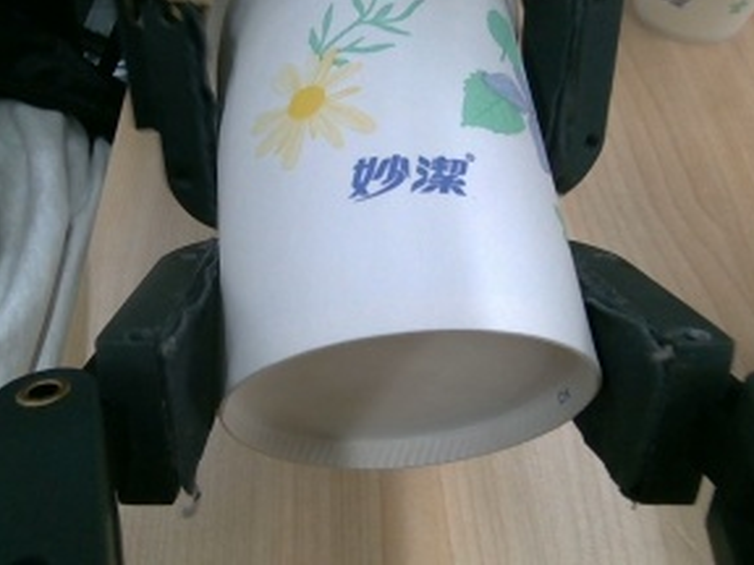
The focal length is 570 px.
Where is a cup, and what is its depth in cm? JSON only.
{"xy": [401, 223], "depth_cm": 6.7}
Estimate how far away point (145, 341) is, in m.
0.07
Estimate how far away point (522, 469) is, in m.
0.18
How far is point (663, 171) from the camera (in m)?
0.24
